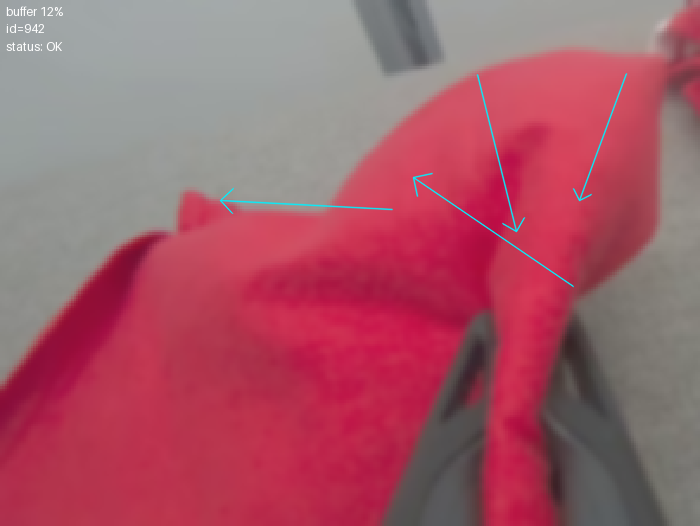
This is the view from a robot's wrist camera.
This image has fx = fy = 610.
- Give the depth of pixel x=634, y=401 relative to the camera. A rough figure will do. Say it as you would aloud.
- Fifteen centimetres.
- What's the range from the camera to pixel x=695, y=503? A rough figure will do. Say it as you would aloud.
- Thirteen centimetres.
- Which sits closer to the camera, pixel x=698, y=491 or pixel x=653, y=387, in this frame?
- Pixel x=698, y=491.
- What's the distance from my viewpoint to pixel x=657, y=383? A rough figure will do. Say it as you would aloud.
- Fifteen centimetres.
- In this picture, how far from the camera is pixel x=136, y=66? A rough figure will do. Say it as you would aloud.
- Seventy-three centimetres.
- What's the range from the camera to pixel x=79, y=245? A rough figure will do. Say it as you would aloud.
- Thirty-six centimetres.
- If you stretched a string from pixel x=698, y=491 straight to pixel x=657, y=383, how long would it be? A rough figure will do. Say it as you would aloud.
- Three centimetres.
